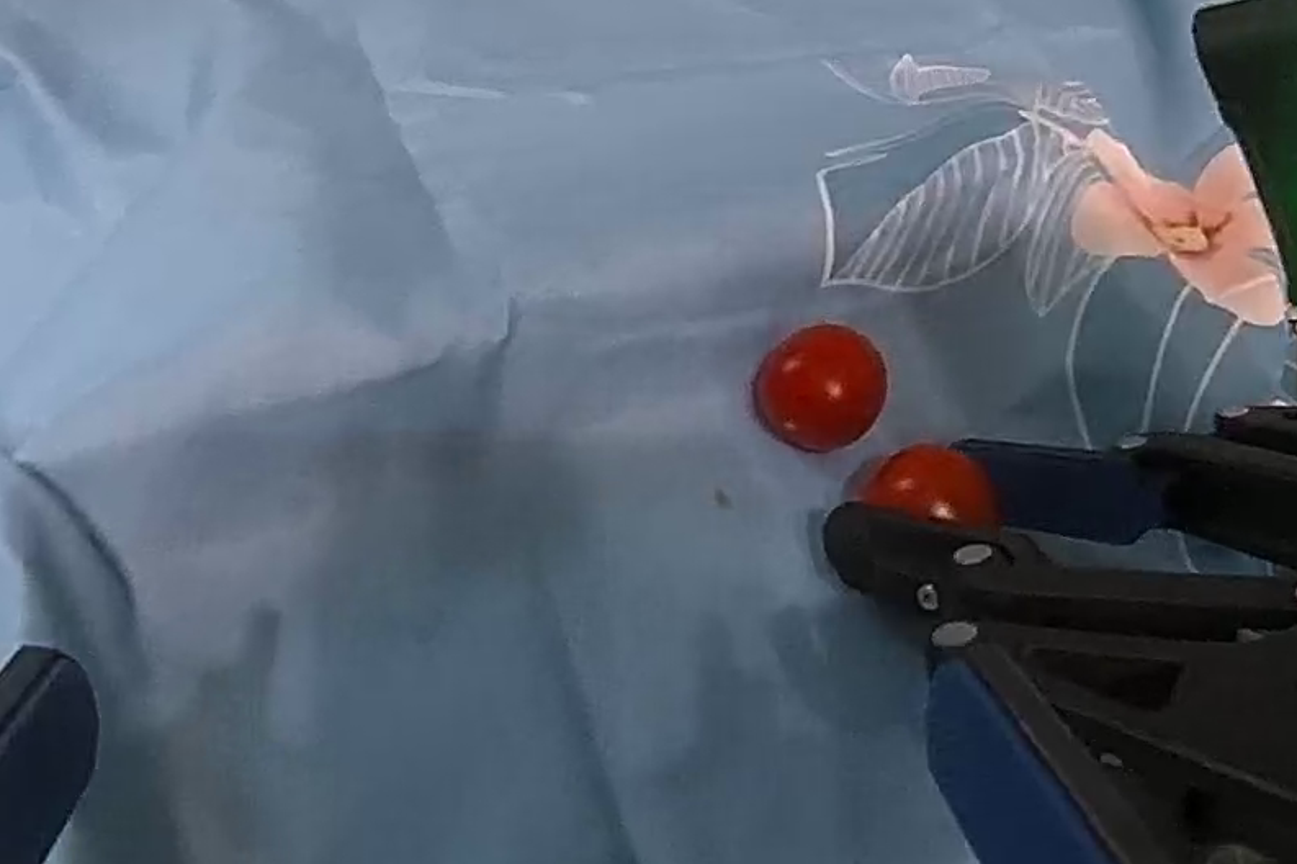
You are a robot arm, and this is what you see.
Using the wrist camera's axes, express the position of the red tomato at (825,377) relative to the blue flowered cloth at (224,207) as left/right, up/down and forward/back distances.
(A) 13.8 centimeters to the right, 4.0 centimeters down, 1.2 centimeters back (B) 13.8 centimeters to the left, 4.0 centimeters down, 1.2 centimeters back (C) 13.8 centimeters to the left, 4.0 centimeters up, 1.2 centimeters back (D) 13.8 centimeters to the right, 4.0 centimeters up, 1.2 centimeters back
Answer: A
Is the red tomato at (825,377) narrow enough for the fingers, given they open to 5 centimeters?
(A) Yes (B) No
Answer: A
